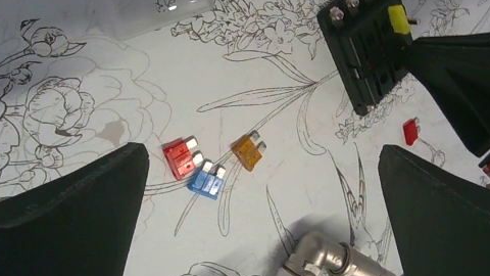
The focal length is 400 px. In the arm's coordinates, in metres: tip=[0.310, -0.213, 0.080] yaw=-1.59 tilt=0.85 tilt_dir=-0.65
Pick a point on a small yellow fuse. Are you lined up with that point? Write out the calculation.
Small yellow fuse: pixel (247, 148)
Where the gripper would land if lowered vertically: (175, 110)
Gap right in the picture ~ 0.043 m
Gap up in the picture ~ -0.028 m
Picture right, in the arm's axes = (cos(yaw), sin(yaw)) = (cos(-1.59), sin(-1.59)) = (-0.019, -1.000)
Picture up, in the arm's axes = (-sin(yaw), cos(yaw)) = (1.000, -0.019)
Move = gap right * picture right + gap up * picture up = 0.043 * (-0.019, -1.000) + (-0.028) * (1.000, -0.019) = (-0.029, -0.042) m
New position = tip + move = (0.310, -0.213) + (-0.029, -0.042) = (0.281, -0.255) m
Length of the move = sqrt((-0.029)**2 + (-0.042)**2) = 0.051 m
Lined up (within 0.02 m)? 0.051 >= 0.02, so no
